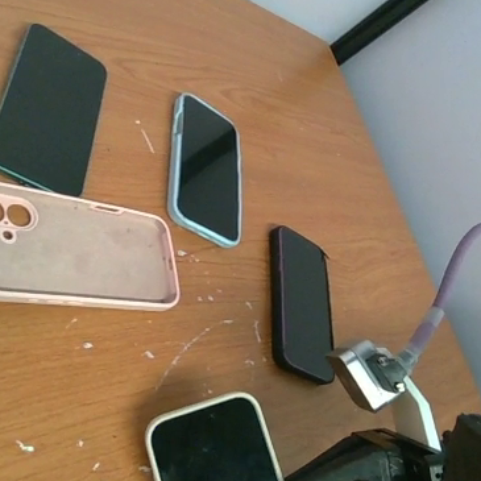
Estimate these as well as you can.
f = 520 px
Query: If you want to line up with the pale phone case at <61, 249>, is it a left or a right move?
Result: left
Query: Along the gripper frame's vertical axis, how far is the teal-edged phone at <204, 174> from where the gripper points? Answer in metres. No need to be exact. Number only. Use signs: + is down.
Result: 0.05
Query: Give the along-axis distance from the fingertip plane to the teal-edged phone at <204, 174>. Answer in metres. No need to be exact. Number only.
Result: 0.38
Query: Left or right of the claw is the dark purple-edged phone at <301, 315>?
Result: right
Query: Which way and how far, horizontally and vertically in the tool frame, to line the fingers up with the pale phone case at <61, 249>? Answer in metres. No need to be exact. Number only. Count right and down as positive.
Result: [-0.09, 0.07]
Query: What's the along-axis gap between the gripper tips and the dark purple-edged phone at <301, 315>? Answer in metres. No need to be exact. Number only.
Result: 0.34
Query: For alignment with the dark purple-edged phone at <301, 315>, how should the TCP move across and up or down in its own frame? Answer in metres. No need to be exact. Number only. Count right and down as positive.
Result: [0.09, 0.18]
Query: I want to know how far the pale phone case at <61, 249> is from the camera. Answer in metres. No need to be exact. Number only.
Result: 0.34
